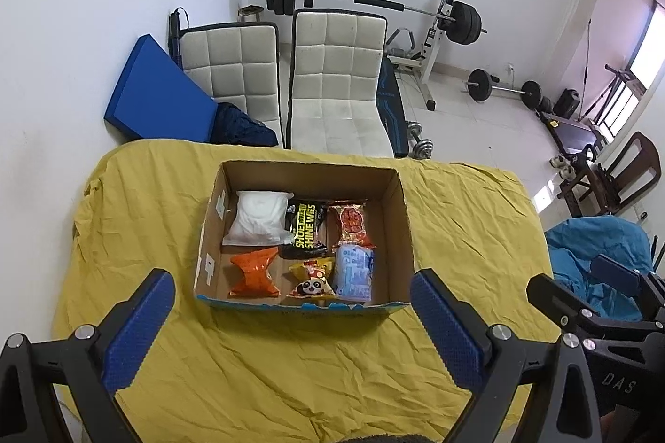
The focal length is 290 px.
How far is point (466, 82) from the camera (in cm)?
208.4
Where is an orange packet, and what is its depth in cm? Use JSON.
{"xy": [253, 270], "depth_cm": 46.4}
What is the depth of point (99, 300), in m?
0.434
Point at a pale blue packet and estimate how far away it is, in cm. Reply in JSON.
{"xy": [354, 273], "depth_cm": 45.2}
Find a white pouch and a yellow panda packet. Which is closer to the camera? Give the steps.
White pouch: at (259, 217), depth ≈ 50.9 cm
Yellow panda packet: at (311, 281), depth ≈ 44.8 cm
Depths: 44.8 < 50.9
Answer: yellow panda packet
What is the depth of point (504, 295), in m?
0.485
